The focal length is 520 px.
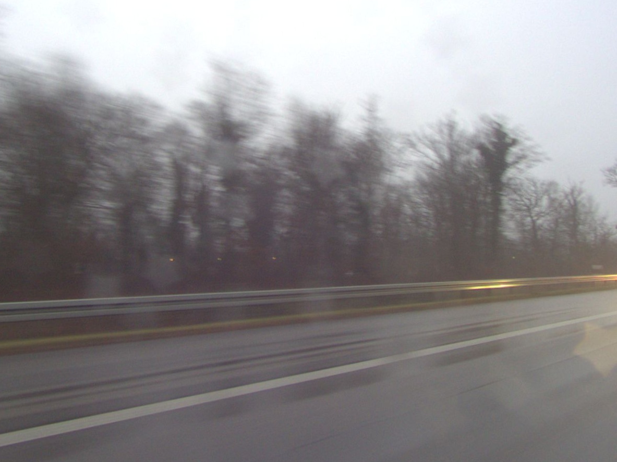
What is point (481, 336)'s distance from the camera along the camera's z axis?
10.3 meters

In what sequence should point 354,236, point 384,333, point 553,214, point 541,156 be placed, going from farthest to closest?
point 553,214 → point 541,156 → point 354,236 → point 384,333

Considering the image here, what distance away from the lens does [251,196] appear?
37001 millimetres

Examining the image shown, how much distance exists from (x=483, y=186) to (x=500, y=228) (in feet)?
25.4

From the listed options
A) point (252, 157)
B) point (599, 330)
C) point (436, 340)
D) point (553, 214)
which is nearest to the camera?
point (436, 340)

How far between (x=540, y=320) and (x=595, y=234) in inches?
2660

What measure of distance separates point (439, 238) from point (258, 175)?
2306cm

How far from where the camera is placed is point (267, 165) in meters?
31.1

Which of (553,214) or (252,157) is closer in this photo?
(252,157)

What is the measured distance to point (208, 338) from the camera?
9.38 meters

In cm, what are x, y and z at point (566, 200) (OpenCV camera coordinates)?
(3641, -400, 7849)

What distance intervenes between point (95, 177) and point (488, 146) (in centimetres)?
4694

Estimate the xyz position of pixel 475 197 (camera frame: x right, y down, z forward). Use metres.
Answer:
(17.59, -3.41, 57.60)

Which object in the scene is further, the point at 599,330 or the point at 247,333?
the point at 599,330

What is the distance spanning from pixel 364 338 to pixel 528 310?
26.7 ft

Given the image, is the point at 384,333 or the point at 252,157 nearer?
the point at 384,333

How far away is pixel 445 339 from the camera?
9.65 metres

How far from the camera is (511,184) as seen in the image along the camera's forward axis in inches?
2368

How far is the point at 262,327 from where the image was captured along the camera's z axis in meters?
10.9

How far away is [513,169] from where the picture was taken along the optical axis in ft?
199

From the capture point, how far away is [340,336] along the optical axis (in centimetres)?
985

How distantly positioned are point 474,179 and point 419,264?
2490cm

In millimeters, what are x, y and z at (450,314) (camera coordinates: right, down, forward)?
(3789, 2191, 14404)
